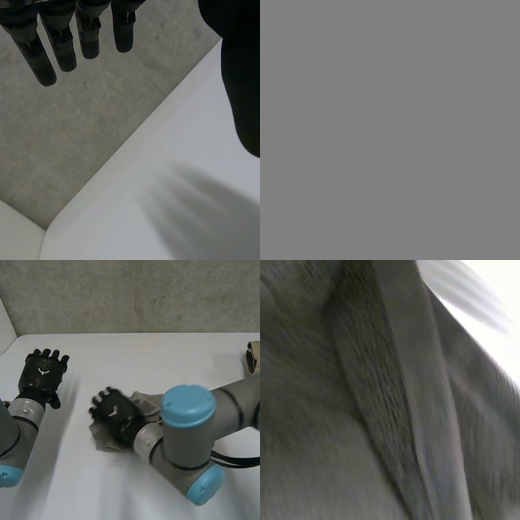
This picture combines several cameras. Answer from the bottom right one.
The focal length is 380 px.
[request] Hey, which is nearer the camera, point (485, 290) or point (455, 302)?
[reply] point (455, 302)
[request] Let me know the depth of point (462, 288).
[reply] about 38.5 cm
[request] Please compute the straight-line distance between point (485, 290) and point (457, 268).
[reply] about 5.1 cm
[request] Range to point (507, 346)?
[reply] about 39.6 cm
